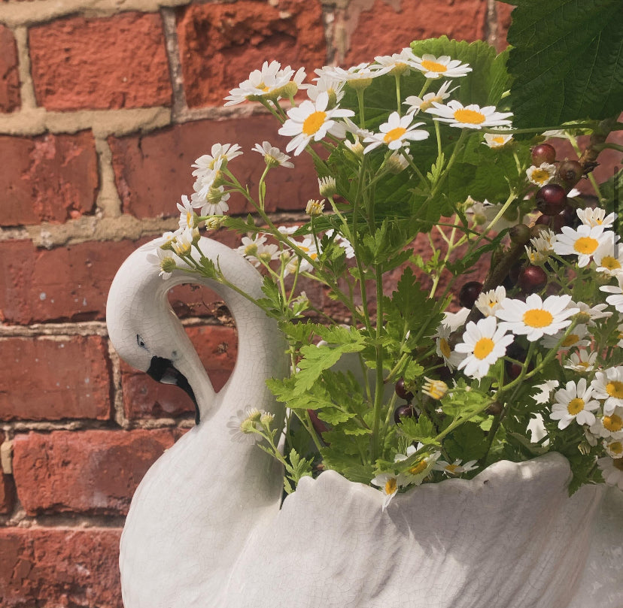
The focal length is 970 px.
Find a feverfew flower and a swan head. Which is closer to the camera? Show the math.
Feverfew flower: at (469, 115), depth ~ 28.5 cm
Swan head: at (153, 328), depth ~ 34.9 cm
Compare the depths: 28.5 < 34.9
Closer to the camera: feverfew flower
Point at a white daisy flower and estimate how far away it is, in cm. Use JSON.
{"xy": [536, 316], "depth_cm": 27.7}
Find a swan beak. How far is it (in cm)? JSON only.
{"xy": [172, 377], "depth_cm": 35.7}
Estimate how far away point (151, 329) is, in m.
0.349
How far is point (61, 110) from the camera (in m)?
0.465
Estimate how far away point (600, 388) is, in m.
0.287
